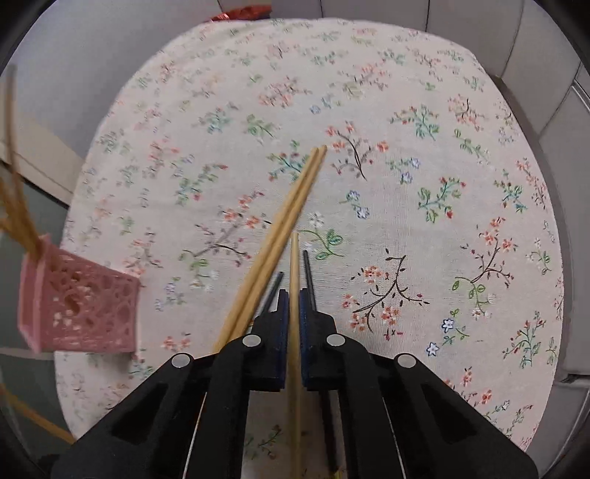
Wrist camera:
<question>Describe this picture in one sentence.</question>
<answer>A black gripper reaches over a round, flower-patterned surface with thin sticks lying on it and a pink holder of sticks off to the left.</answer>
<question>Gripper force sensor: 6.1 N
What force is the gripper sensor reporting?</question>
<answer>6.1 N</answer>
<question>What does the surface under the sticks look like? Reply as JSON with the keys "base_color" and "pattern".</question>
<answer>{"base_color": "white", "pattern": "small flowers and leaves"}</answer>
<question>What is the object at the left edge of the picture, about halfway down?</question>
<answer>A pink holder with a cut-out pattern</answer>
<question>What's the distance to the point at (124,134) from the camera position?</question>
<answer>approx. 0.236 m</answer>
<question>Let me know the depth of the point at (357,149).</question>
<answer>approx. 0.163 m</answer>
<question>Find the depth of the pale bamboo chopstick at (294,265).</question>
<answer>approx. 0.142 m</answer>
